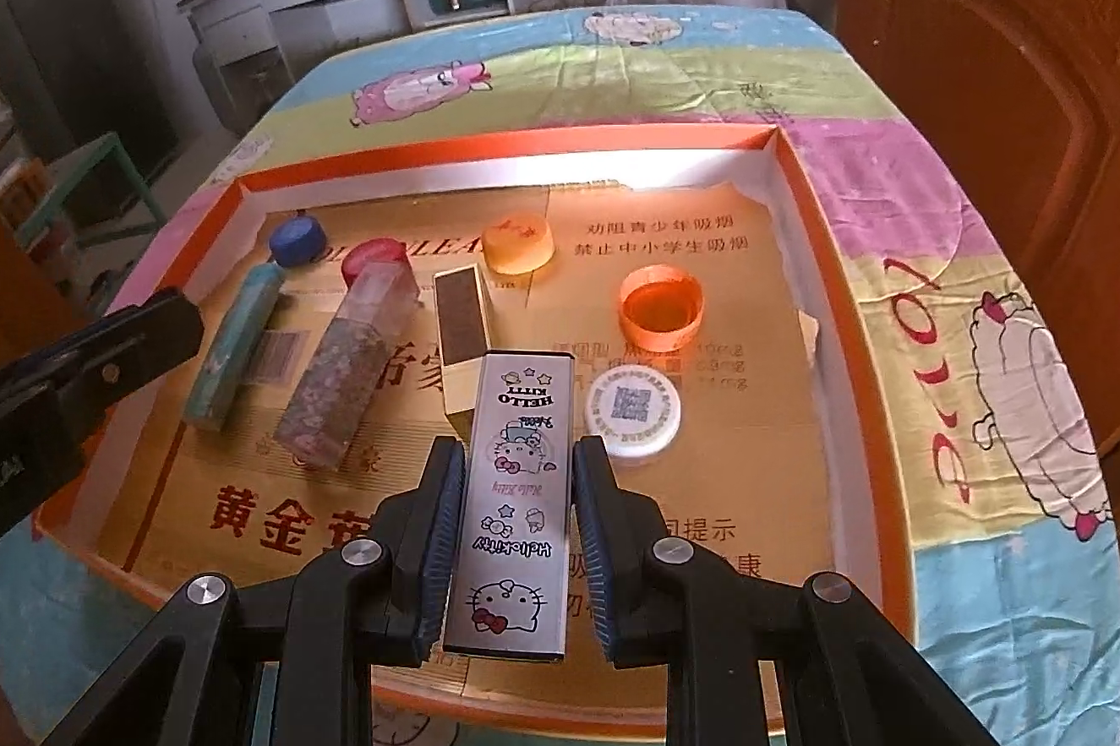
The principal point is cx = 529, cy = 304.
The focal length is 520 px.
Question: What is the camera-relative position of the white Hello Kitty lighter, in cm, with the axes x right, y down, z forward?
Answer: (-0.2, 5.6, 9.9)

